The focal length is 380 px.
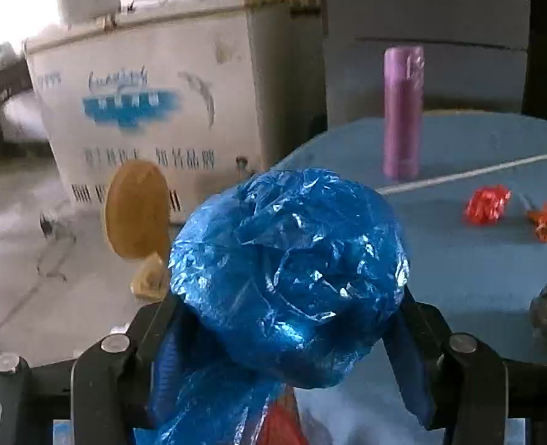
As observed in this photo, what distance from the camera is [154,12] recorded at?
1.033 metres

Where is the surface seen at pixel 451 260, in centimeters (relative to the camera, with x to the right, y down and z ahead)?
(22.2, 5.2, 44.0)

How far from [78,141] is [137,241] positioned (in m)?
0.603

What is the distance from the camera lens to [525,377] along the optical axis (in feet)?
0.215

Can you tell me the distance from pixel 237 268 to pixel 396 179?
564 mm

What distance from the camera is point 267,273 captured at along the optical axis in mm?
93

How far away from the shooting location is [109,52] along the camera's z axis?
1154 mm

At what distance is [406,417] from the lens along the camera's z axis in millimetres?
288

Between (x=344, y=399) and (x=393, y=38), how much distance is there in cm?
87.0

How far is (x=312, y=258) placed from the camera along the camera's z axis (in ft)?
0.305

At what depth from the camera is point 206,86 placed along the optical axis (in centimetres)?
114.5

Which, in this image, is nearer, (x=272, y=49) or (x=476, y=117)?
(x=476, y=117)

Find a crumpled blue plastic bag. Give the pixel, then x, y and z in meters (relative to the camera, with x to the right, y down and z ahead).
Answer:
(286, 275), at (0.003, 0.013, 0.092)

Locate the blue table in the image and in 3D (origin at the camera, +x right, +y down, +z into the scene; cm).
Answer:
(502,231), at (32.0, 2.2, 46.5)

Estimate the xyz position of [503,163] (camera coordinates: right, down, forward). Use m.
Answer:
(0.432, -0.099, 0.616)

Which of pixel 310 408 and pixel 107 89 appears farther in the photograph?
pixel 107 89

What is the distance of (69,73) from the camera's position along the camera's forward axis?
124.6 centimetres

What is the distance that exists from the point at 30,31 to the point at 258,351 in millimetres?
2690

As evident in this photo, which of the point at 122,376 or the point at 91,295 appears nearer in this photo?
the point at 122,376
